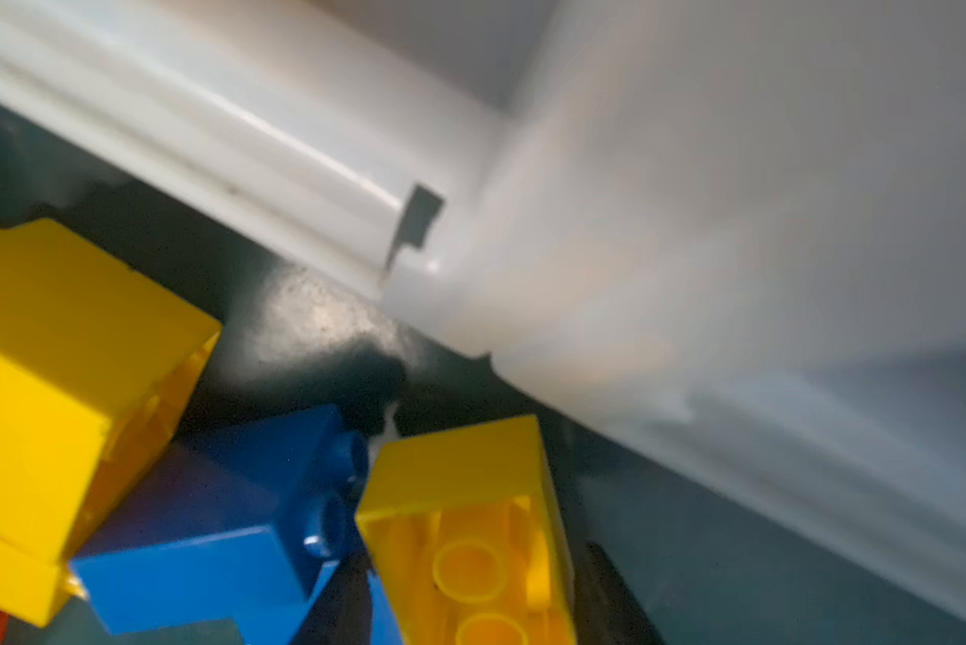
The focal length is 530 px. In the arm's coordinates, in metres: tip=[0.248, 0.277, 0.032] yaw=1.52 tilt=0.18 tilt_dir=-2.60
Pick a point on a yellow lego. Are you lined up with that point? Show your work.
Yellow lego: pixel (461, 525)
Spot straight below the gripper: (453, 583)
Gap right in the picture ≈ 0.001 m
Gap up in the picture ≈ 0.014 m
Picture right, in the arm's axes = (cos(yaw), sin(yaw)) = (cos(1.52), sin(1.52)) = (0.051, 0.999)
Picture up, in the arm's axes = (-sin(yaw), cos(yaw)) = (-0.999, 0.051)
Move = gap right * picture right + gap up * picture up = 0.001 * (0.051, 0.999) + 0.014 * (-0.999, 0.051) = (-0.014, 0.002) m
New position = tip + move = (0.248, 0.277) + (-0.014, 0.002) = (0.234, 0.279) m
Distance to move = sqrt((-0.014)^2 + 0.002^2) = 0.014 m
Lined up (within 0.02 m)? 0.014 < 0.02, so yes
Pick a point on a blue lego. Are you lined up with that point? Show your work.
Blue lego: pixel (221, 538)
Spot straight below the gripper: (453, 583)
Gap right in the picture ≈ -0.036 m
Gap up in the picture ≈ 0.016 m
Picture right, in the arm's axes = (cos(yaw), sin(yaw)) = (cos(1.52), sin(1.52)) = (0.051, 0.999)
Picture up, in the arm's axes = (-sin(yaw), cos(yaw)) = (-0.999, 0.051)
Move = gap right * picture right + gap up * picture up = -0.036 * (0.051, 0.999) + 0.016 * (-0.999, 0.051) = (-0.018, -0.035) m
New position = tip + move = (0.248, 0.277) + (-0.018, -0.035) = (0.230, 0.242) m
Distance to move = sqrt((-0.018)^2 + (-0.035)^2) = 0.039 m
Lined up (within 0.02 m)? 0.039 >= 0.02, so no
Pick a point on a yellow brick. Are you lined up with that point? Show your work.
Yellow brick: pixel (23, 365)
Spot straight below the gripper: (453, 583)
Gap right in the picture ≈ -0.061 m
Gap up in the picture ≈ 0.043 m
Picture right, in the arm's axes = (cos(yaw), sin(yaw)) = (cos(1.52), sin(1.52)) = (0.051, 0.999)
Picture up, in the arm's axes = (-sin(yaw), cos(yaw)) = (-0.999, 0.051)
Move = gap right * picture right + gap up * picture up = -0.061 * (0.051, 0.999) + 0.043 * (-0.999, 0.051) = (-0.046, -0.059) m
New position = tip + move = (0.248, 0.277) + (-0.046, -0.059) = (0.202, 0.218) m
Distance to move = sqrt((-0.046)^2 + (-0.059)^2) = 0.075 m
Lined up (within 0.02 m)? 0.075 >= 0.02, so no
